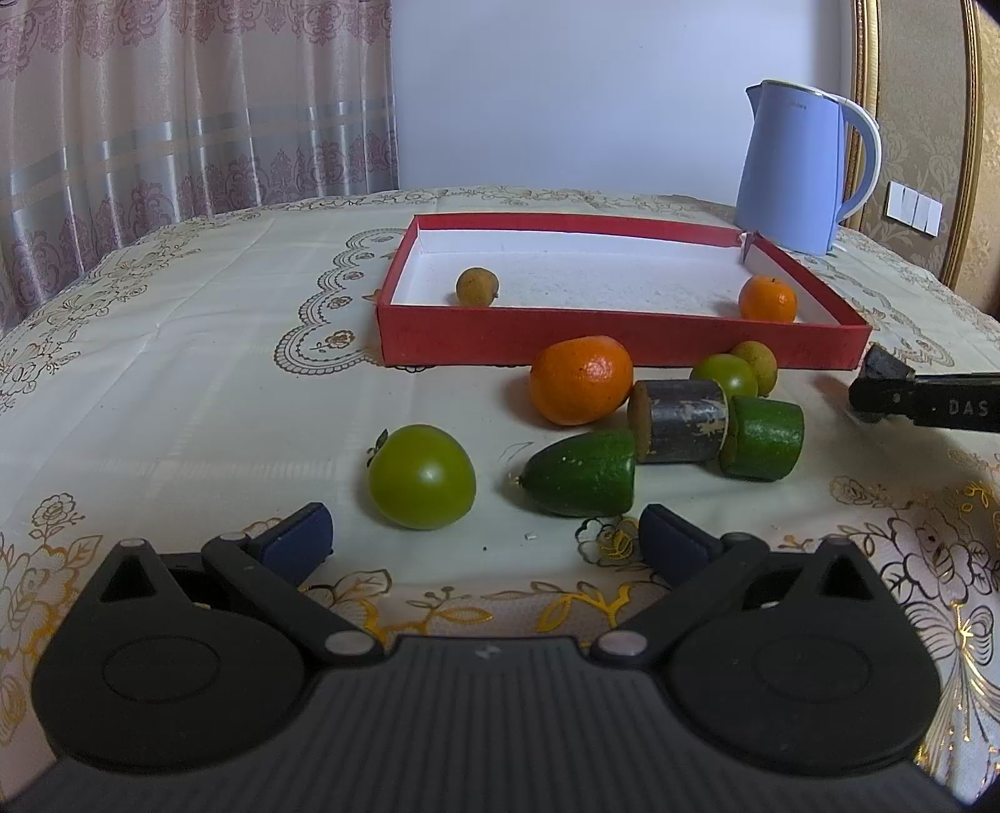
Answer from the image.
- Determine the physical width of the green tomato. No need to be exact. Reply in plain English.
- To fit around the green tomato, the fingers should spread 36 mm.
- Give me the depth of the green tomato. No need to be exact. Reply in plain English.
- The camera's distance to the green tomato comes out to 141 mm.
